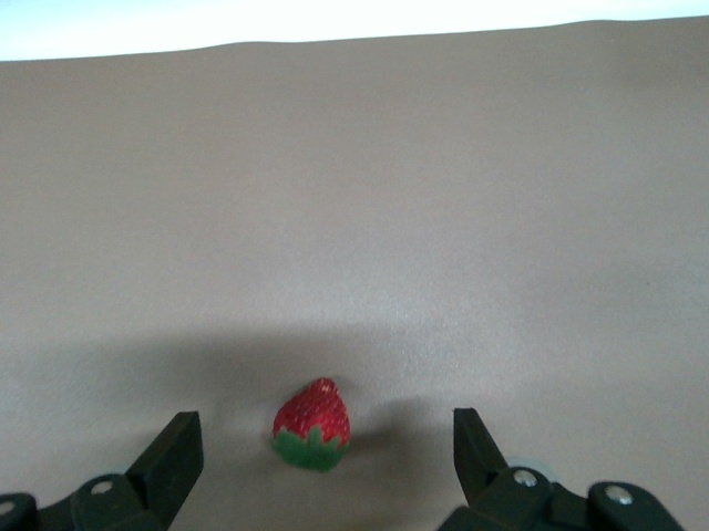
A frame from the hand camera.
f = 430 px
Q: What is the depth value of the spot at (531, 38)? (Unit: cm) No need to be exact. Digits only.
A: 23
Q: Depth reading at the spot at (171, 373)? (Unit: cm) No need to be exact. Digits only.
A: 18
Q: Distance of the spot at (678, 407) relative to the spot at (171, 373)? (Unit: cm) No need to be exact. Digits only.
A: 23
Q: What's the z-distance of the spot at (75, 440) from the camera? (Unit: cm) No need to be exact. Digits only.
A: 18
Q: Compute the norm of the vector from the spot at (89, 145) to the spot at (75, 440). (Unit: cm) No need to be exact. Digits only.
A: 13
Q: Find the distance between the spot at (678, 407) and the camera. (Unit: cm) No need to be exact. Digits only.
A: 20
